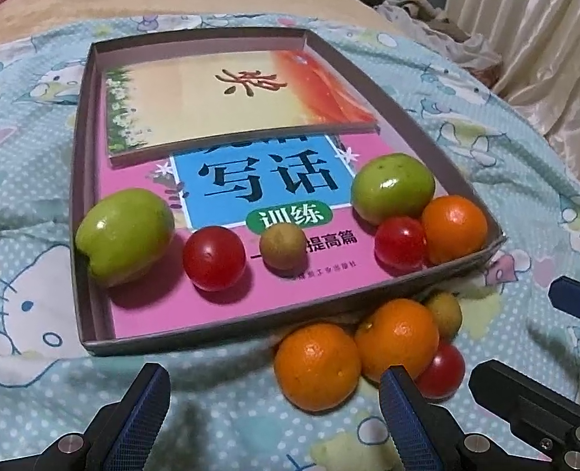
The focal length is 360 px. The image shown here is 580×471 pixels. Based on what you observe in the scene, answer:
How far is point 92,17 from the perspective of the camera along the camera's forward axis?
0.387 metres

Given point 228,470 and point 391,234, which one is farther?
point 391,234

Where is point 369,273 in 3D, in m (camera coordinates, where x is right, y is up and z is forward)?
(0.043, -0.020, 0.190)

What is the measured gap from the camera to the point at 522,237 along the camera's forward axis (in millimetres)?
251

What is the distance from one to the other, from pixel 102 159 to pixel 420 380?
0.228 m

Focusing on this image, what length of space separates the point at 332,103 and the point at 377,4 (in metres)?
1.491

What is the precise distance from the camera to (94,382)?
0.112 m

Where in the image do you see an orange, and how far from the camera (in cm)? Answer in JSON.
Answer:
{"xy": [455, 229], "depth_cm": 18.0}

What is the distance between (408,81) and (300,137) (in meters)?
0.214

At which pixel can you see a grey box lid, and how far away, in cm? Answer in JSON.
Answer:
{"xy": [79, 167], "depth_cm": 17.6}

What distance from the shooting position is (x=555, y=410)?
0.269ft

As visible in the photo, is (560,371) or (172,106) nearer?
(560,371)

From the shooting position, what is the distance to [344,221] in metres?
0.212

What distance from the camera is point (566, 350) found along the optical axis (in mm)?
189

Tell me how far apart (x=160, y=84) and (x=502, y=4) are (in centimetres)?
170.3

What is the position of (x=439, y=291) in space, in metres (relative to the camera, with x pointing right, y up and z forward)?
(0.081, -0.029, 0.183)

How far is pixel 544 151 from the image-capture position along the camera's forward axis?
355 millimetres

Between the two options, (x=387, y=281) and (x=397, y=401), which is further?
(x=387, y=281)

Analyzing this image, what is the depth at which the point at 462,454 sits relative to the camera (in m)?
0.066
